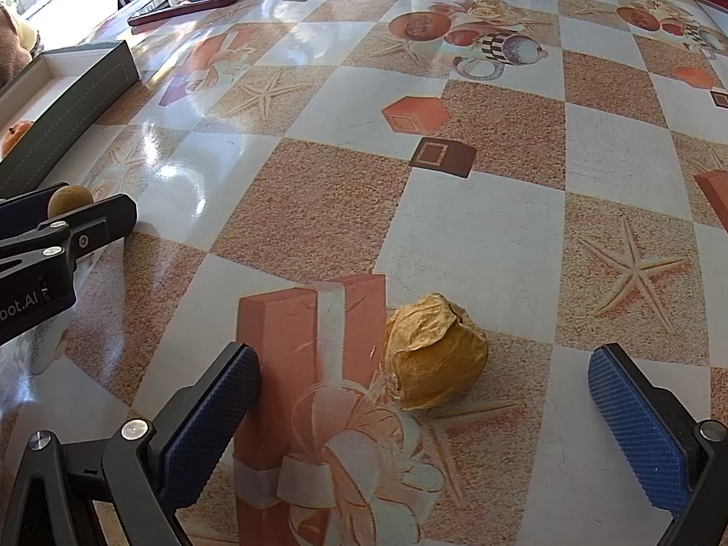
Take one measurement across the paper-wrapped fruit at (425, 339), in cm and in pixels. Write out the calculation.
Real span ≈ 2.7 cm
Endpoints: (409, 303), (452, 399)
Span in the image = √((452 - 409)² + (399 - 303)²) = 105 px
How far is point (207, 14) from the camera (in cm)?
29.5
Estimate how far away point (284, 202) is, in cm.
15.0
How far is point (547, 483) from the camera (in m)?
0.090
